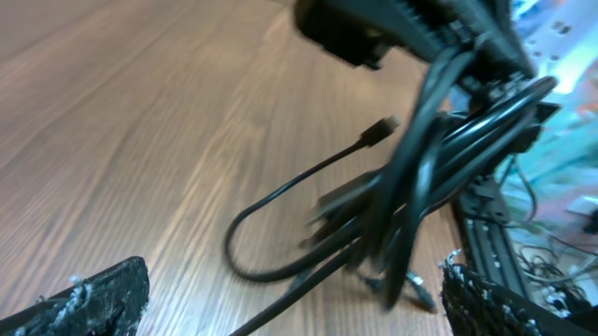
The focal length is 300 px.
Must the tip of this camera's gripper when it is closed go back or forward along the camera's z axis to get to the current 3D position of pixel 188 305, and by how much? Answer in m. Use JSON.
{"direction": "forward", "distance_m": 0.201}

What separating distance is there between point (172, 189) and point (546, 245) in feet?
5.438

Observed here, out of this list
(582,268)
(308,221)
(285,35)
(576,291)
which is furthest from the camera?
(576,291)

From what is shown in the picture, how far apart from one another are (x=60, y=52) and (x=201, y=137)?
336 mm

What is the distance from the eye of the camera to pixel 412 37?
0.106 m

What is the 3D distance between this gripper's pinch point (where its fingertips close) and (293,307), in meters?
0.243

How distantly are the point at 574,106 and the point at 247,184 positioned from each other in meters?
1.132

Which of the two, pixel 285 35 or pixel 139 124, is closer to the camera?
pixel 139 124

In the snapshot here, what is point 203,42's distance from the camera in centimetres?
63.8

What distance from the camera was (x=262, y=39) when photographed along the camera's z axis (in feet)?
2.264

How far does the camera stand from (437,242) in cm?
39.5

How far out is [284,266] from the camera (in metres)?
0.340

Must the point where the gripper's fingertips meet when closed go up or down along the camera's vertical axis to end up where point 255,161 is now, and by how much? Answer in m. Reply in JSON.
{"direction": "up", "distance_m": 0.043}

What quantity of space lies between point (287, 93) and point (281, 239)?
30.0 centimetres

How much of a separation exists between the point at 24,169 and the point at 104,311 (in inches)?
16.25

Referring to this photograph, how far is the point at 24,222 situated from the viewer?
1.065 feet

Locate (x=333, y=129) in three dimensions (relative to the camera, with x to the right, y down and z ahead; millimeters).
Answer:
(56, -66, 516)

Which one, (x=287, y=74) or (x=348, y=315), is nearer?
(x=348, y=315)

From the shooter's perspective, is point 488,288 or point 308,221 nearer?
point 488,288

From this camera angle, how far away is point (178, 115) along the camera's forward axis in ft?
1.565

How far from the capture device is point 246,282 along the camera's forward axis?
32.1 cm

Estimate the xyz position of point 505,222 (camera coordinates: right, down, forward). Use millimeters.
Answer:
(273, 72, 401)

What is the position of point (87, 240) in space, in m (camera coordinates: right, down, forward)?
(-0.228, 0.077, 0.322)

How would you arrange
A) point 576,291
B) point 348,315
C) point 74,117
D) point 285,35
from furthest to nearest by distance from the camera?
point 576,291, point 285,35, point 74,117, point 348,315

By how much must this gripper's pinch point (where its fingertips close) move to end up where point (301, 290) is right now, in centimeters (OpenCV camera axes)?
(0.2, 9.3, 21.8)

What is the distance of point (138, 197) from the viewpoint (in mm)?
368

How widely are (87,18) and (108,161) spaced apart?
43.5 centimetres
